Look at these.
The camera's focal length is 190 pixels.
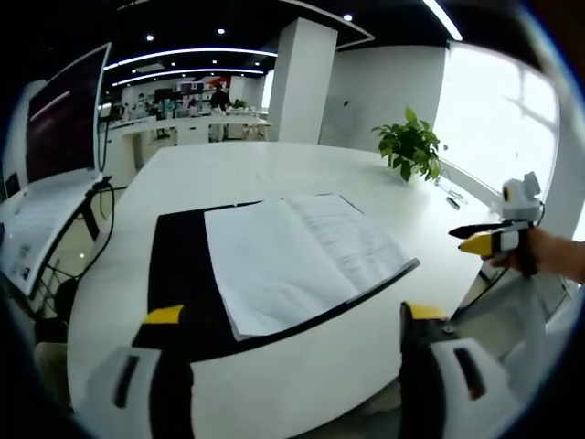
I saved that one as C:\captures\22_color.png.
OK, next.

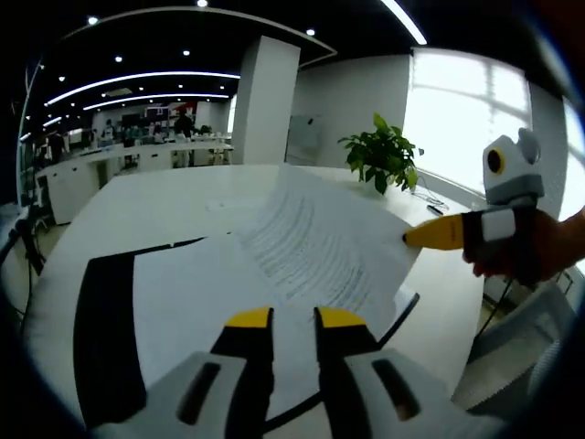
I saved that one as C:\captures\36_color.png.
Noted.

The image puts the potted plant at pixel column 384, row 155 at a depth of 74.6 centimetres.
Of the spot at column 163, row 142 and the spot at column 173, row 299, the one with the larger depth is the spot at column 163, row 142.
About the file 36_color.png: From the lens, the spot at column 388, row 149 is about 75.7 centimetres away.
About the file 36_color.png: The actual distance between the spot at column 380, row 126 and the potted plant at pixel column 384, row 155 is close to 18.4 centimetres.
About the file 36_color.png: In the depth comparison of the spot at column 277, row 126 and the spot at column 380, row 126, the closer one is the spot at column 380, row 126.
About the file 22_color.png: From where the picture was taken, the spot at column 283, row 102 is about 247.2 centimetres away.
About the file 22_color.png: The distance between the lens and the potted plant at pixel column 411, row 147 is 75.4 centimetres.
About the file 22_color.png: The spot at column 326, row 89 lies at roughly 258.6 centimetres from the camera.
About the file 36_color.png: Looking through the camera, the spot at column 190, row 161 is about 404.7 centimetres away.
